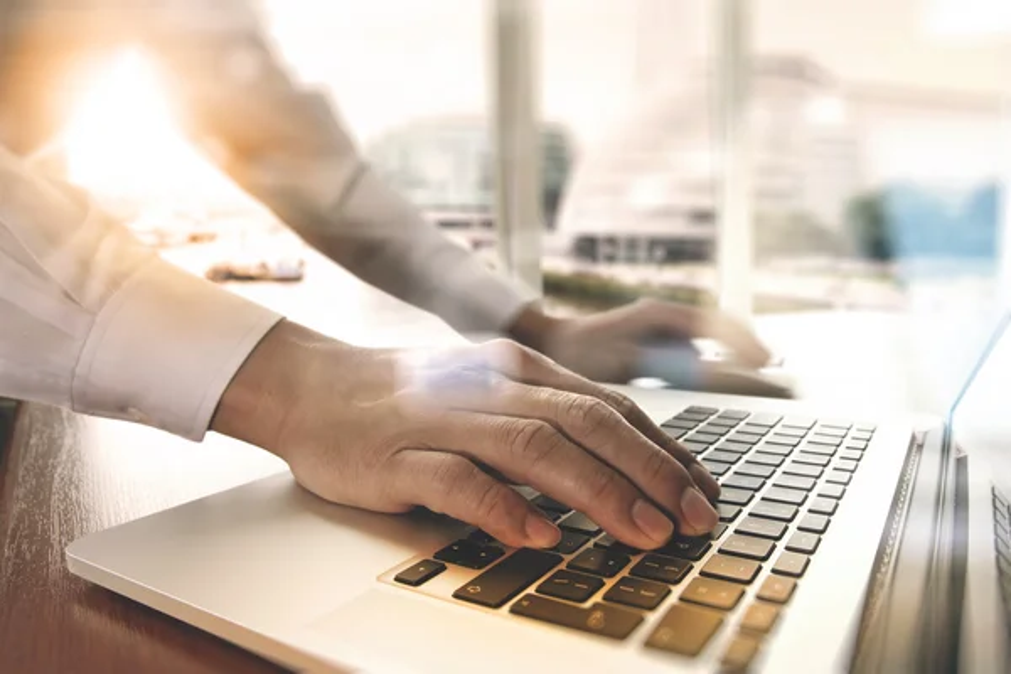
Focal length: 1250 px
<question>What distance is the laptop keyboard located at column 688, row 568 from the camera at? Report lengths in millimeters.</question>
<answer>Approximately 439 mm</answer>
